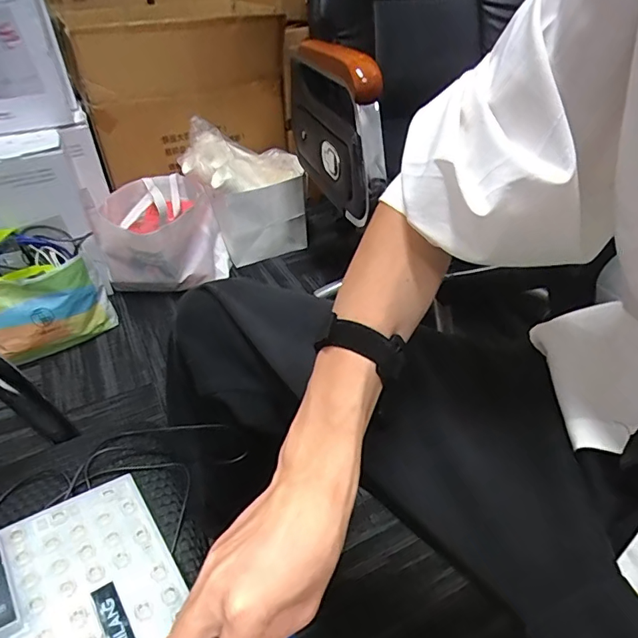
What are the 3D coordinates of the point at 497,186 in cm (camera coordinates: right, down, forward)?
(10.7, -7.9, 28.6)

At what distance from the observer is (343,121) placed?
1.180m

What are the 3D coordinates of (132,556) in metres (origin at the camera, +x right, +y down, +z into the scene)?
(-0.141, 0.180, 0.364)

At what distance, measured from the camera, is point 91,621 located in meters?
0.327

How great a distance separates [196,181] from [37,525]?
47.79 inches

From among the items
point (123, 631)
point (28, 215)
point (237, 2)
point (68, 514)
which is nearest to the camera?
point (123, 631)

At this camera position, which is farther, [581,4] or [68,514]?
[68,514]

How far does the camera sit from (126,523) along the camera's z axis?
15.07 inches

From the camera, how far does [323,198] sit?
1.776 meters

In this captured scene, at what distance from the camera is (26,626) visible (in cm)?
31.6

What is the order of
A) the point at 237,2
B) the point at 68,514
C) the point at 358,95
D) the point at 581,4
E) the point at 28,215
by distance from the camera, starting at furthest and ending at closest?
the point at 237,2 → the point at 28,215 → the point at 358,95 → the point at 68,514 → the point at 581,4

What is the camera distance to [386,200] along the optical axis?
1.306 feet

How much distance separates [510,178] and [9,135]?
4.061ft

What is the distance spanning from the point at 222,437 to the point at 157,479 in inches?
2.93

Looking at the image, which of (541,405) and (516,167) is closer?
(516,167)

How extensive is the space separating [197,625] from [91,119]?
4.616 feet

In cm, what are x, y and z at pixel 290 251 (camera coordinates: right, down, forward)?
(-9.6, -22.9, 162.4)

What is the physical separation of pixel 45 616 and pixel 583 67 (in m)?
0.472

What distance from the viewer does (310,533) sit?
0.989 feet

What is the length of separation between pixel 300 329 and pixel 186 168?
112.4cm

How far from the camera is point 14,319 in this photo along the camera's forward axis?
1128 millimetres

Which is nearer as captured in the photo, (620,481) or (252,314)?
(620,481)

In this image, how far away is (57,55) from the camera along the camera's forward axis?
115.9 centimetres
